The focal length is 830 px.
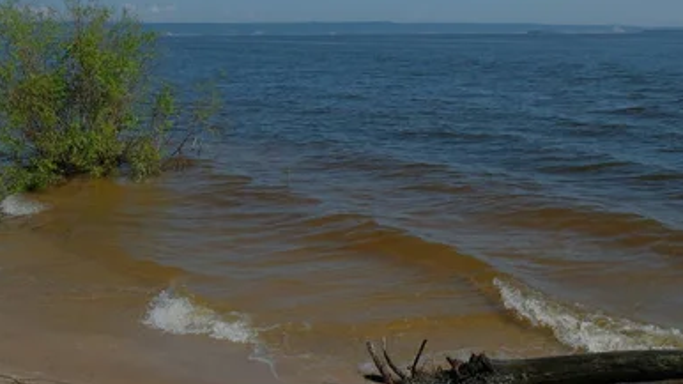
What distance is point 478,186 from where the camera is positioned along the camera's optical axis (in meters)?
16.7

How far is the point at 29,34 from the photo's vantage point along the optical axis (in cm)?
1686

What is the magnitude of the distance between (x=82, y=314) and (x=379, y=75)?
37621mm

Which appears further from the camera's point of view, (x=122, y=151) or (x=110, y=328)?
(x=122, y=151)

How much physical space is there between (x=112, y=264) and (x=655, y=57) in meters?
54.2

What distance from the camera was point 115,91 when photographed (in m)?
17.3

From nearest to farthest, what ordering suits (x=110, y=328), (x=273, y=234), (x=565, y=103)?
(x=110, y=328) → (x=273, y=234) → (x=565, y=103)

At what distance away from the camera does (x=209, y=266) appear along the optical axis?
38.8 feet

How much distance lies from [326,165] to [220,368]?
1162cm

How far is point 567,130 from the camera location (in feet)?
76.9

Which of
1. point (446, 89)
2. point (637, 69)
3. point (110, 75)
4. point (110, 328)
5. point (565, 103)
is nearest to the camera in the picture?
point (110, 328)

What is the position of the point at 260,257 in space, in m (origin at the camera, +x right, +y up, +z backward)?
(-1.17, -0.95, -12.24)

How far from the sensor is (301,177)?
713 inches

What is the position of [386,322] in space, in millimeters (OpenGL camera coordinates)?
(525, -1512, -9637)

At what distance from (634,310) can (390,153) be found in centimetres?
1126

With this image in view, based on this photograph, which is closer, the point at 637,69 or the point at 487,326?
the point at 487,326

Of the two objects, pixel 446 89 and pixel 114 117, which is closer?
pixel 114 117

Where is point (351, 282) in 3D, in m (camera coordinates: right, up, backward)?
(0.13, -1.20, -11.11)

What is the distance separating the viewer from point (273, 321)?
31.7 feet

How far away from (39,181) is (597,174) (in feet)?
37.7

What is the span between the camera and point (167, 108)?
18148mm

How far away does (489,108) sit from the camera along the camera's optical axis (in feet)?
94.8

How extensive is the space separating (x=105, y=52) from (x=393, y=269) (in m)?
8.83
